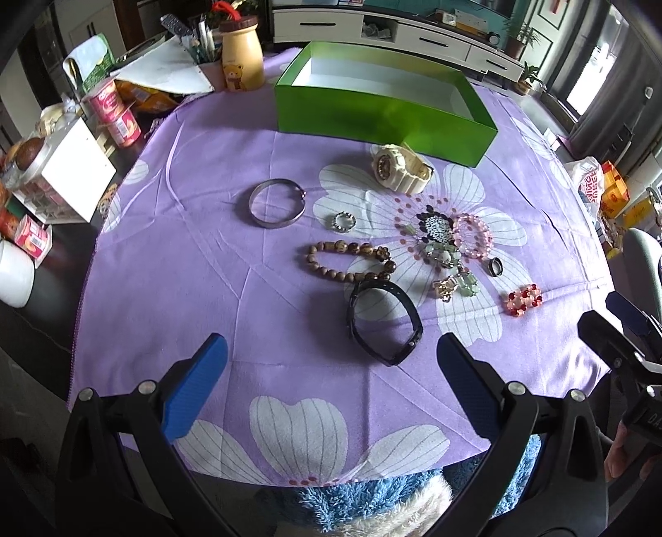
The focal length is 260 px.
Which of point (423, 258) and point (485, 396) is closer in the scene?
point (485, 396)

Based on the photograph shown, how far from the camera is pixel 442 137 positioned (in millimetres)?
267

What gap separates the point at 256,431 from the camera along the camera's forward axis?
0.533 ft

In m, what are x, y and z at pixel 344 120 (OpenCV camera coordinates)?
(0.016, -0.171, 0.274)

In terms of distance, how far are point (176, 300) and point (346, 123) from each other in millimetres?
272

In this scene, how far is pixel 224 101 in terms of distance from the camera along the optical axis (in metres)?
0.34

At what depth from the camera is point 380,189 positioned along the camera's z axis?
26.9 cm

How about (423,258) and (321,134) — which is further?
(321,134)

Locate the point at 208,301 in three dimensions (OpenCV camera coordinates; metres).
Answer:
(-0.109, 0.036, 0.206)

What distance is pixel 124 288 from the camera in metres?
0.20

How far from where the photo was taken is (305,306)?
0.21m

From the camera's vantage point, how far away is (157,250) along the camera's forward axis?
222mm

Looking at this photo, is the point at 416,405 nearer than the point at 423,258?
Yes

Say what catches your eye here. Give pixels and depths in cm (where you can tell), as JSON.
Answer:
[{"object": "black band", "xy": [384, 322]}, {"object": "small silver ring", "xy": [343, 222]}, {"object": "cream watch", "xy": [403, 167], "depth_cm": 24.0}, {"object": "white box", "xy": [70, 174]}, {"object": "silver bangle", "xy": [276, 203]}, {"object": "dark ring", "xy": [495, 266]}]

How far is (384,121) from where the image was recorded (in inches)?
10.43

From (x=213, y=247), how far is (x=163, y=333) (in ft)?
0.32

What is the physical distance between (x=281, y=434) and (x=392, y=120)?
0.34 m

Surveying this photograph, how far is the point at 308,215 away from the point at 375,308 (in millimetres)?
112
